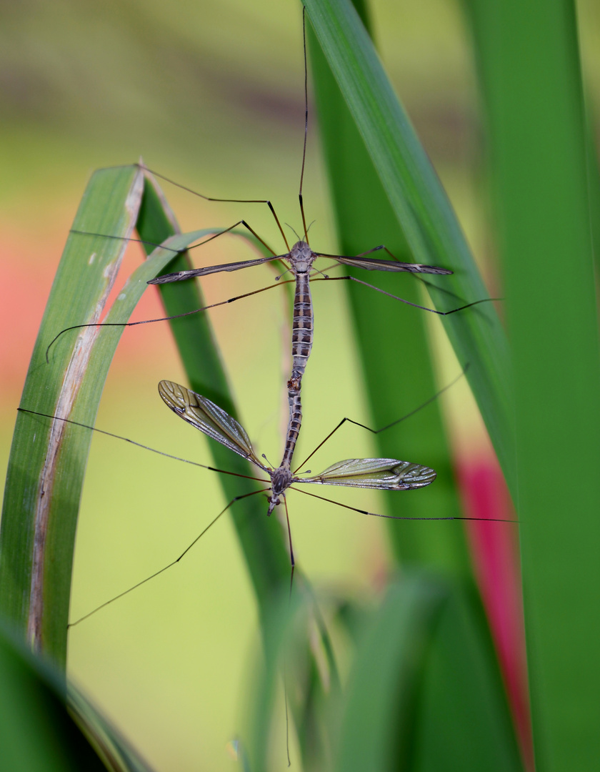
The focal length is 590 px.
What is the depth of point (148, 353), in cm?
11.0
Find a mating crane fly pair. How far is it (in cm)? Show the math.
Position in the image: (301, 354)
Endpoints: (291, 562), (306, 48)
Size in pixels = √((306 − 291)² + (562 − 48)²) = 514 px
Actual size ≈ 6.6 cm
Depth = focal length × actual size ÷ size in pixels = 590 × 6.6 ÷ 514 = 7.6 cm
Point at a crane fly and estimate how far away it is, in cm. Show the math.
Position in the image: (281, 474)
Endpoints: (18, 408), (512, 520)
Size in pixels = √((512 − 18)² + (520 − 408)²) = 507 px
Actual size ≈ 6.4 cm
Depth = focal length × actual size ÷ size in pixels = 590 × 6.4 ÷ 507 = 7.4 cm
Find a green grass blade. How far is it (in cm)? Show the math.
Position in the image: (218, 391)
Endpoints: (146, 181), (263, 610)
Size in pixels = √((263 − 146)² + (610 − 181)²) = 445 px
Actual size ≈ 5.5 cm
Depth = focal length × actual size ÷ size in pixels = 590 × 5.5 ÷ 445 = 7.3 cm
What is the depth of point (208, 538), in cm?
10.4
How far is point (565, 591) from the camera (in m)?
0.040
